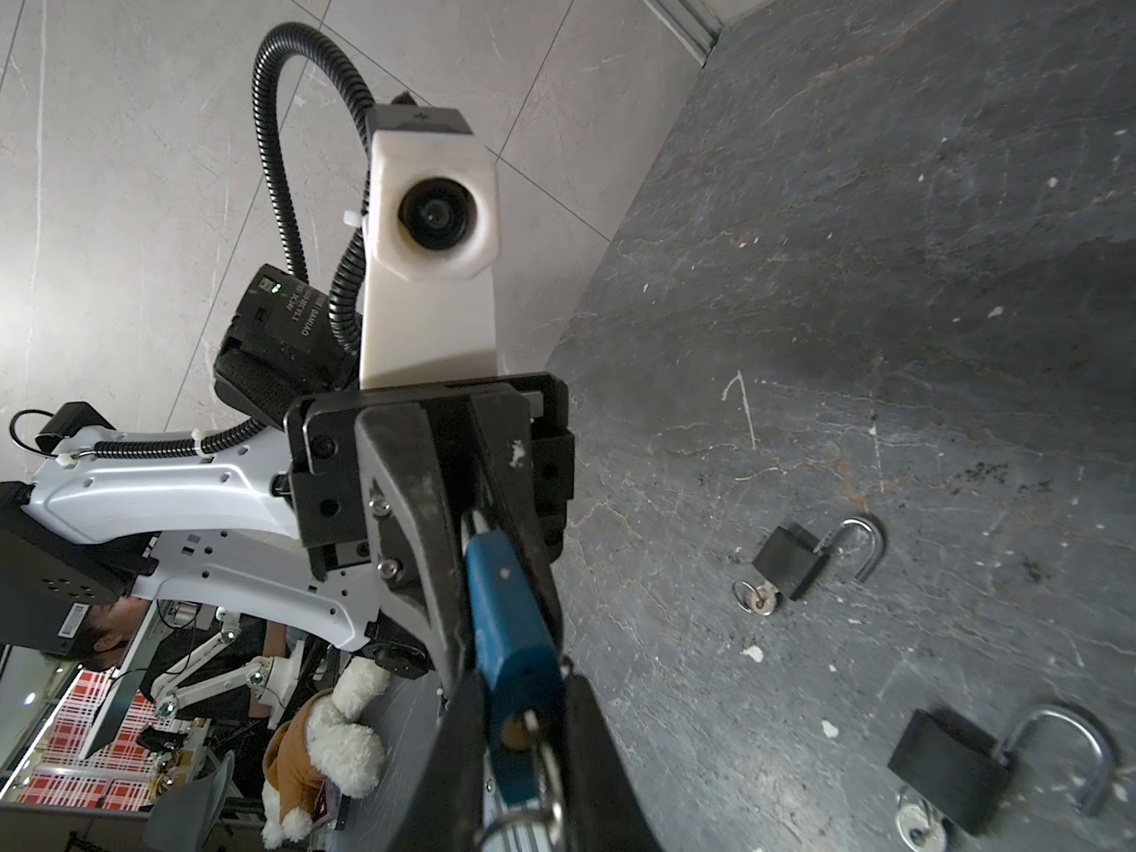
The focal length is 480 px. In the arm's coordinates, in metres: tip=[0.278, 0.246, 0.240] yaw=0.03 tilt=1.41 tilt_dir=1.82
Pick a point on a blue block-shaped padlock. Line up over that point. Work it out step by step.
Blue block-shaped padlock: pixel (510, 645)
Going straight down, the gripper lands at: (984, 828)
Offset right in the image ≈ 0.014 m (as if seen from straight overhead; perspective puts the point's pixel left of the landing spot)
Offset up in the image ≈ 0.002 m
Image right, in the arm's axes = (cos(yaw), sin(yaw)) = (cos(0.03), sin(0.03)) = (1.000, 0.030)
Image up, in the arm's axes = (-sin(yaw), cos(yaw)) = (-0.030, 1.000)
Move = offset right × image right + offset up × image up = 0.014 × (1.000, 0.030) + 0.002 × (-0.030, 1.000) = (0.014, 0.002) m
Goal = tip + move = (0.278, 0.246) + (0.014, 0.002) = (0.292, 0.248) m
Distance to move = √(0.014² + 0.002²) = 0.014 m
Lined up before the move (within 0.02 m)? 0.014 < 0.02, so yes
